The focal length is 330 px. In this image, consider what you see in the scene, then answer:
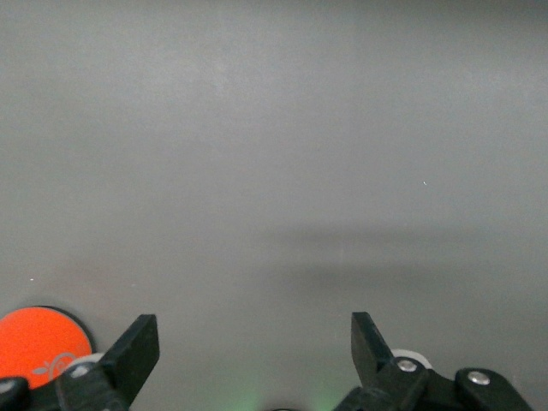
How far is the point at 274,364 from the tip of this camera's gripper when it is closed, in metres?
0.524

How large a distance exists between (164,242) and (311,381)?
1.267ft

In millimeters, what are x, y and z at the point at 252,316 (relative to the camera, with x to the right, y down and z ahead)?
(-45, 198, 613)

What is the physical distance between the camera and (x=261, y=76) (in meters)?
0.528

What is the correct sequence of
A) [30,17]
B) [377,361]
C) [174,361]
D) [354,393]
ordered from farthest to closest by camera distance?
[174,361] > [30,17] > [377,361] > [354,393]

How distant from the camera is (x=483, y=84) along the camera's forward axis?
0.533 m

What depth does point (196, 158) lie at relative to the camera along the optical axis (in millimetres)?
555

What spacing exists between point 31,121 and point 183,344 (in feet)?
1.536

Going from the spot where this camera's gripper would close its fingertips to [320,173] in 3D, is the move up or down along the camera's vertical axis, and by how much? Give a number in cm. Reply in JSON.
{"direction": "up", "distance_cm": 12.3}

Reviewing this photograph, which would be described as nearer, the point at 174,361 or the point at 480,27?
the point at 480,27

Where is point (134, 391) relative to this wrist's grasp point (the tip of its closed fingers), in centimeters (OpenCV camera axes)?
(-4.4, 0.8, -3.8)

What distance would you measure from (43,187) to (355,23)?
0.582 meters

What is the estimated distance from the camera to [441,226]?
0.580 metres

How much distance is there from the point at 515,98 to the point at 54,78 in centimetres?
74.8

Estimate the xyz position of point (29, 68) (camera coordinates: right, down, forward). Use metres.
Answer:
(-0.393, -0.225, 0.524)

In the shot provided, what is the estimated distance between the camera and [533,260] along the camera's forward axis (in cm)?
59.4

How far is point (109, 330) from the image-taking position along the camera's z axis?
2.028 ft

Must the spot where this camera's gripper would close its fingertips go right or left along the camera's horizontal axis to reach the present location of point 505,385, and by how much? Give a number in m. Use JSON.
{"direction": "right", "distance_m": 0.076}

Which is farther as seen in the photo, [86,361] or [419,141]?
[419,141]

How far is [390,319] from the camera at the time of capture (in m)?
0.615

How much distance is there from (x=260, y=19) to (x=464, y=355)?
0.703 metres

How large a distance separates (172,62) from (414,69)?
0.387 metres

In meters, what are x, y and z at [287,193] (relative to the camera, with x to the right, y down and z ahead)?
(0.018, -0.027, 0.566)

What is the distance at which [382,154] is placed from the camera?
1.819ft

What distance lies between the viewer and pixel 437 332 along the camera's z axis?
0.622 m

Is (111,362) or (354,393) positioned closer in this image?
(354,393)

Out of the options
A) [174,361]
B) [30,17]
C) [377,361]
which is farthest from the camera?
[174,361]
